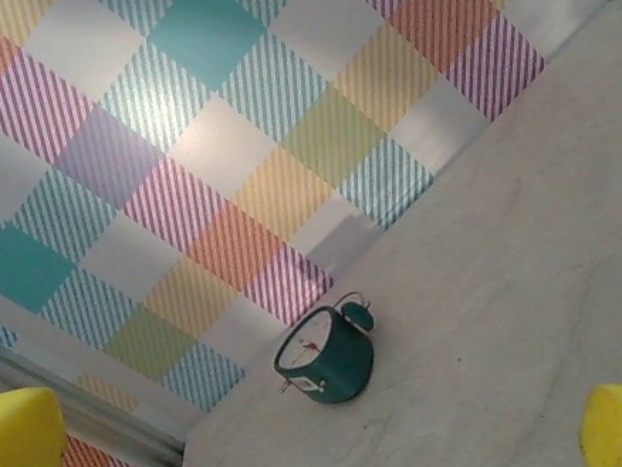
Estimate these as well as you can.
The alarm clock at [327, 352] appears at a camera distance of 50.3 cm.
From the viewpoint of this photo, the surface at [492, 311] is 44.7 cm away.
Measured from the camera, the farther of the surface at [611, 450] and the surface at [132, 237] is the surface at [132, 237].
Measured in 3D, the distance from the alarm clock at [327, 352] to the surface at [226, 446] is 24.3 cm.
The z-distance from the camera to the surface at [183, 273] is 67.9 cm.
Between the surface at [26, 33] and the surface at [226, 446], the one closer to the camera is the surface at [26, 33].
Relative to the camera, the surface at [425, 70] sits at a depth of 59.8 cm.
